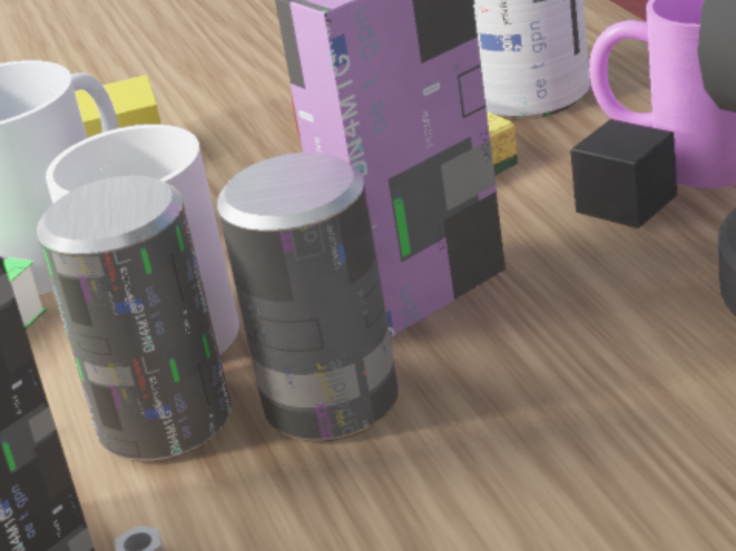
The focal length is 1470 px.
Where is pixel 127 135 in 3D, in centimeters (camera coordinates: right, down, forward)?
(-12.5, -7.3, 76.4)

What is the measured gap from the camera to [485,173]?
75.9 centimetres

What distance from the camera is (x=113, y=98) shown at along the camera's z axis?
94.4 cm

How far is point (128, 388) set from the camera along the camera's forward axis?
669mm

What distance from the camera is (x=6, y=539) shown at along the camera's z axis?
1.954ft

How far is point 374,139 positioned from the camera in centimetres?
70.2

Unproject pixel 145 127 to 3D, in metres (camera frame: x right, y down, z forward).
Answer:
(-0.115, -0.077, 0.761)

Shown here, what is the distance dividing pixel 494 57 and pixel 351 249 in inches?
12.53

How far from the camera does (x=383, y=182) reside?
0.71 meters

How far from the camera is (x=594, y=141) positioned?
81.6 cm

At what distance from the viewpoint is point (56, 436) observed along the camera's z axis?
1.971 feet

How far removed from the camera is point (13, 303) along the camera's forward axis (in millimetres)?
567

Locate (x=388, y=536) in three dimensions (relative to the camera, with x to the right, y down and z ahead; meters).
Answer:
(0.009, 0.110, 0.628)
